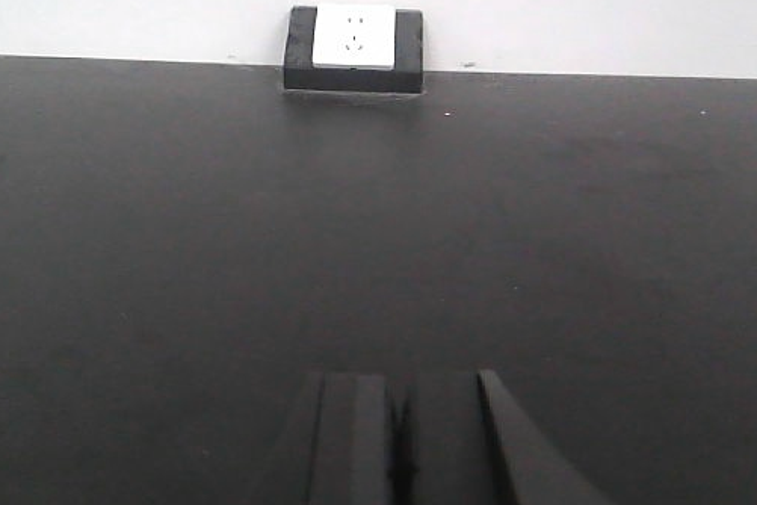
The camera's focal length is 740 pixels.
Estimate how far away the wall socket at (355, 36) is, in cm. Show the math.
True size ≈ 8.7 cm
Endpoints: (314, 35), (395, 38)
Apparent size = √((395 − 314)² + (38 − 35)²) = 81 px
Distance from the camera = focal length × true size / apparent size = 740 × 8.7 / 81 = 79.5 cm
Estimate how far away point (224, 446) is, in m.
0.338
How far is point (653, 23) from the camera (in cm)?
83.6
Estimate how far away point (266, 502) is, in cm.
8.4
